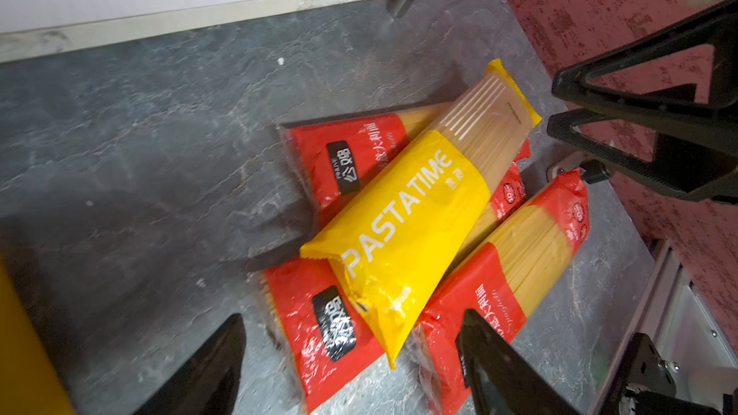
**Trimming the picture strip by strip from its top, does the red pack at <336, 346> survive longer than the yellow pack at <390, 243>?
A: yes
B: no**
A

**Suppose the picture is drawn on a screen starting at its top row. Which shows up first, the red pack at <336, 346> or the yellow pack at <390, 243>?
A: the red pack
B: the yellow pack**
B

